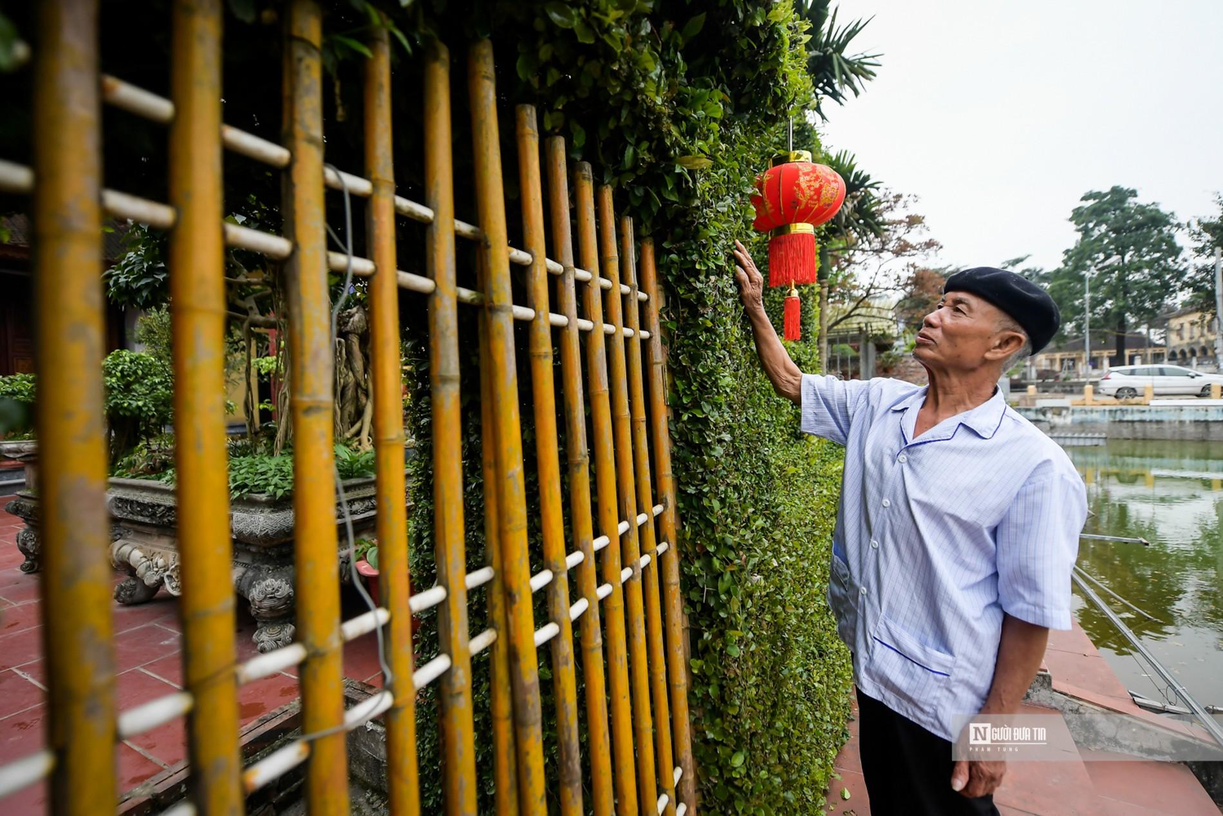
Query: At what distance from the camera does the red lantern appear?
Result: Relative to the camera, the red lantern sits at a depth of 2.375 metres.
Query: Tell me how far into the scene pixel (564, 77) sits, measured from the camera.
Result: From the lens, pixel (564, 77) is about 1.038 metres away.
Query: How long would a straight line from the striped shirt at pixel (941, 541) to the red lantern at pixel (794, 221) be?
Result: distance from the striped shirt at pixel (941, 541) to the red lantern at pixel (794, 221) is roughly 1.447 metres
